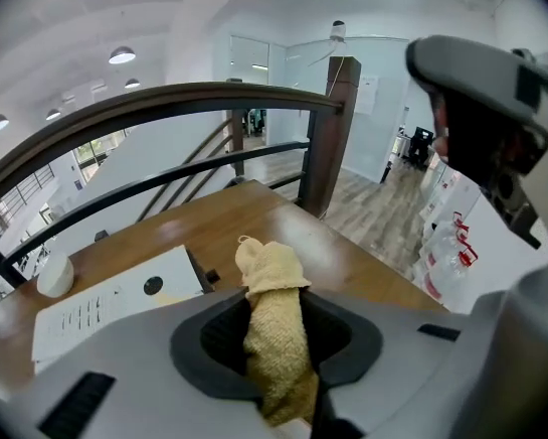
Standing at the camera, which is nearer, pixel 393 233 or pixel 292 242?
pixel 292 242

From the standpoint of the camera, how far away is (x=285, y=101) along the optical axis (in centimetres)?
46.3

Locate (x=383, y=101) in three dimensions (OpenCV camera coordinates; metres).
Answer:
(1.727, -1.824, 1.669)

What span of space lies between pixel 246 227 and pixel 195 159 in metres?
1.813

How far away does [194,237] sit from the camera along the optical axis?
11.12 inches

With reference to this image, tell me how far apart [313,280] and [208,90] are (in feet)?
1.623

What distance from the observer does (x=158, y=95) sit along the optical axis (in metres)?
0.232

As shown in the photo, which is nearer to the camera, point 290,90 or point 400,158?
point 290,90

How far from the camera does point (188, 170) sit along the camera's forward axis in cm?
41.8

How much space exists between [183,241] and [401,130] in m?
6.447

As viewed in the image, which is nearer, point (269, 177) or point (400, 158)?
point (269, 177)

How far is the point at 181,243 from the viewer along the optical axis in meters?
0.268

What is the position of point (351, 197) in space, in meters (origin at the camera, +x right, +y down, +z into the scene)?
(1.036, -0.283, 1.887)

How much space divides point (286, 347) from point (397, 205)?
2488 mm

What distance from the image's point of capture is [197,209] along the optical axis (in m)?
0.349

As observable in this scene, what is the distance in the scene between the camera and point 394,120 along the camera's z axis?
5.565 feet

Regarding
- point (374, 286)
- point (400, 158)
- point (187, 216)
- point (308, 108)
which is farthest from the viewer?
point (400, 158)

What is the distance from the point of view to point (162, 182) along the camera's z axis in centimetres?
37.9

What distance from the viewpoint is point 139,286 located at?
0.119 metres

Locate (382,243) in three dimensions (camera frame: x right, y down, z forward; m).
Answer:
(1.053, 0.239, 1.290)

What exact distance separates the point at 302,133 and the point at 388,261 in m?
2.821

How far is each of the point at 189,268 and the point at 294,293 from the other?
117mm

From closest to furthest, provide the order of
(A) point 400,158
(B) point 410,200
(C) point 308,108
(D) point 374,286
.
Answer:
(D) point 374,286 → (C) point 308,108 → (B) point 410,200 → (A) point 400,158
